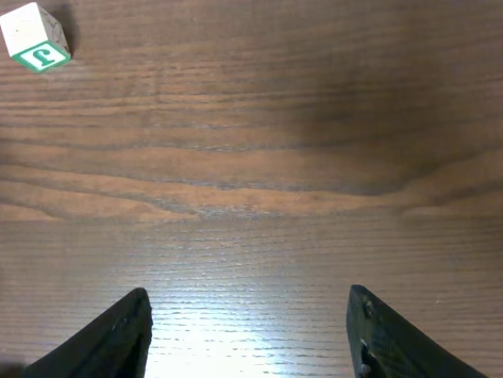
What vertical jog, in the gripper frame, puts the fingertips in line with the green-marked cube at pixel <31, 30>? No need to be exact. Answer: It's 3 in up in the gripper's frame.
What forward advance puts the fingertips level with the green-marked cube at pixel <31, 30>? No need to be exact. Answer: 7 in from the fingertips.
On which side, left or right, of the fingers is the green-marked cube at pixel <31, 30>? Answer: That's left.
